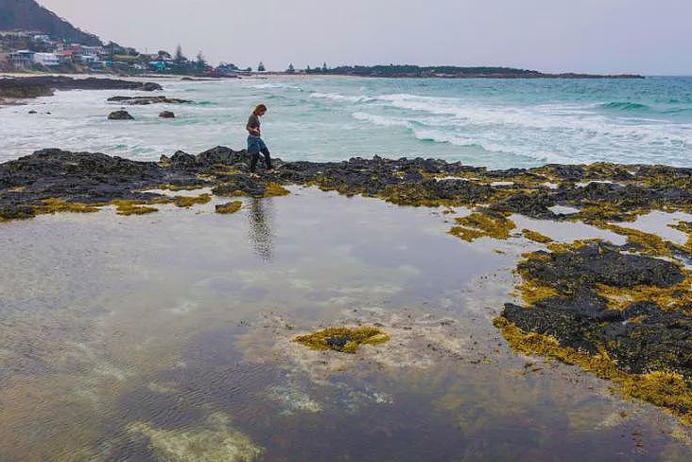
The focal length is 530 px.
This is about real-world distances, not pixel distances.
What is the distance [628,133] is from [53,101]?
50392 millimetres

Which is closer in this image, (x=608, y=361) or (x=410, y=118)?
(x=608, y=361)

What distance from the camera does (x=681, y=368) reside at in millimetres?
5415

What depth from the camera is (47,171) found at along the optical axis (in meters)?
17.7

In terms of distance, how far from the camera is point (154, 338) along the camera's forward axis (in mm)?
6491

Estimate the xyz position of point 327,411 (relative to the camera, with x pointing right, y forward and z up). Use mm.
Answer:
(-161, 5008, -1704)

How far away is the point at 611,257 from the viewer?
8.93 meters

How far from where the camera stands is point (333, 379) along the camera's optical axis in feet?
18.3

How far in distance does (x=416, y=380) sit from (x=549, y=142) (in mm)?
25615

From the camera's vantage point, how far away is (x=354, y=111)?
51.1 m

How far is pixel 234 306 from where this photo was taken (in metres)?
7.38

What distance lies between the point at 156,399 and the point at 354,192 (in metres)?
10.6

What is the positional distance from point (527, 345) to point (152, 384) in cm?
414

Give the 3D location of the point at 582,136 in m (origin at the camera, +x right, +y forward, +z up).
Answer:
(13.97, 30.21, 5.54)

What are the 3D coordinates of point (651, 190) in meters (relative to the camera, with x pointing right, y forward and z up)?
(8.98, 14.75, 1.19)

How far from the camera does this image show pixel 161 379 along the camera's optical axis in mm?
5654

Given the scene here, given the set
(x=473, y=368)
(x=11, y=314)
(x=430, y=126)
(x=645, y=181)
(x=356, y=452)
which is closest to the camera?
(x=356, y=452)

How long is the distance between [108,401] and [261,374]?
4.64ft

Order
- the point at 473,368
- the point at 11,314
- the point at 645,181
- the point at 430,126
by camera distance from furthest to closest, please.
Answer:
the point at 430,126, the point at 645,181, the point at 11,314, the point at 473,368

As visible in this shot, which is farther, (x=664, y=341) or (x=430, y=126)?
(x=430, y=126)

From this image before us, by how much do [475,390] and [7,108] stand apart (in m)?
48.4

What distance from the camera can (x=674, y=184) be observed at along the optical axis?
1585cm
